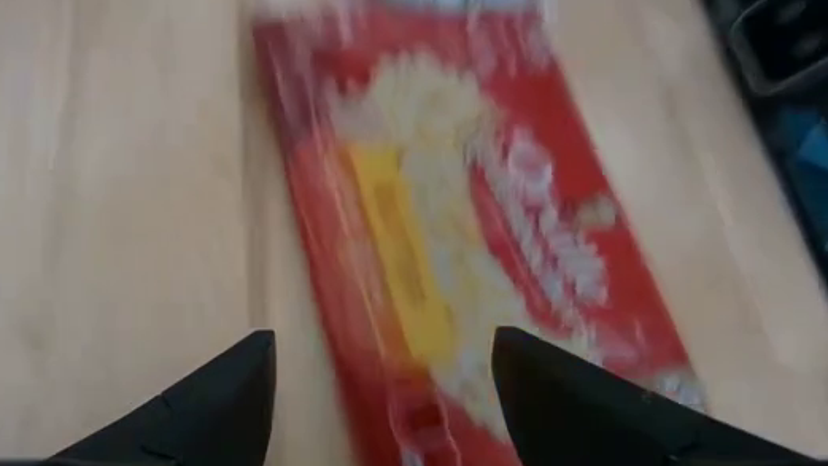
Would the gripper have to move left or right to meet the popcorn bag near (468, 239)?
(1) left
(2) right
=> (2)
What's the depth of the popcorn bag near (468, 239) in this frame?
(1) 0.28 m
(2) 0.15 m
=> (2)
